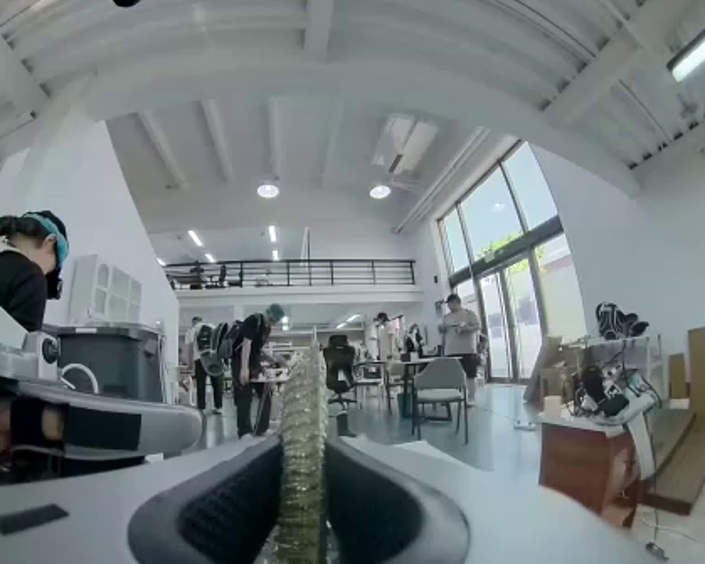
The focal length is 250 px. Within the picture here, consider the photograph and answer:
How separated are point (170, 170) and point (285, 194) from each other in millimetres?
3150

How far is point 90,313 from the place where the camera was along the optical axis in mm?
901

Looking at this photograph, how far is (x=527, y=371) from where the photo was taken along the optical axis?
4.254m

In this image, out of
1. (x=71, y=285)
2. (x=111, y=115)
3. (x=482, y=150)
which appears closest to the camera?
(x=111, y=115)

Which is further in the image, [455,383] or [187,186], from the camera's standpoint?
[187,186]

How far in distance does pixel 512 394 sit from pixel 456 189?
4405 millimetres

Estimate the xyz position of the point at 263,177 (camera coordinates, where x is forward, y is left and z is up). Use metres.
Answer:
(6.646, 2.407, 2.996)

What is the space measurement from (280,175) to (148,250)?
173.91 inches

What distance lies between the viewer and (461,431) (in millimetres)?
2267

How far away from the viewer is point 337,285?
689.6 centimetres

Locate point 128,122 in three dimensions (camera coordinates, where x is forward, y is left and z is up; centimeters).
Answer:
(360.6, 439.0, 354.1)

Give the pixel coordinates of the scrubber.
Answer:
[298,467]

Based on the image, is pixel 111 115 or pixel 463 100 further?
pixel 463 100

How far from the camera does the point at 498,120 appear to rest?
1645 millimetres

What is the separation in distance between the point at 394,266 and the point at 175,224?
6.396m

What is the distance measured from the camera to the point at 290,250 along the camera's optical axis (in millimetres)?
7538

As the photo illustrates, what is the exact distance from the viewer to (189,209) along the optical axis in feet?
19.984

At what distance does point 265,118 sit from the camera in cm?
501.0
